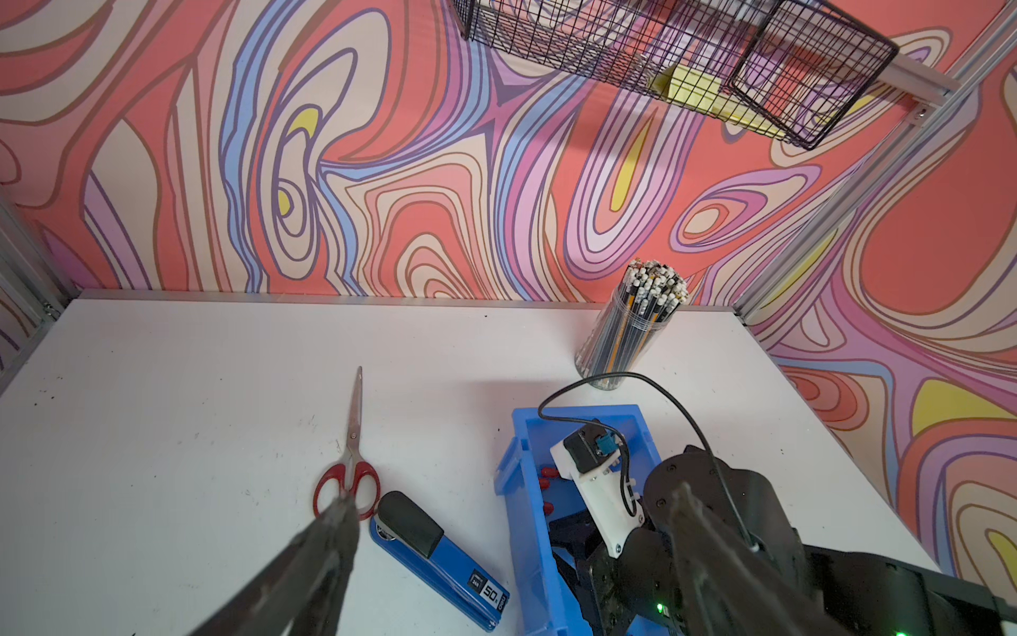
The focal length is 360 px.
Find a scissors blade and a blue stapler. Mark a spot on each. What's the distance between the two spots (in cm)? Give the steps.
Scissors blade: at (358, 382), depth ≈ 46.0 cm
Blue stapler: at (408, 533), depth ≈ 31.6 cm
Offset across the image ≈ 14.5 cm
Depth offset = 46.0 - 31.6 = 14.4 cm
Total distance = sqrt(offset across the image^2 + depth offset^2) = sqrt(14.5^2 + 14.4^2) = 20.4 cm
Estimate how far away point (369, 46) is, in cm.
37.1
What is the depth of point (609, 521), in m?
0.294
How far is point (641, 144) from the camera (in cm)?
52.2
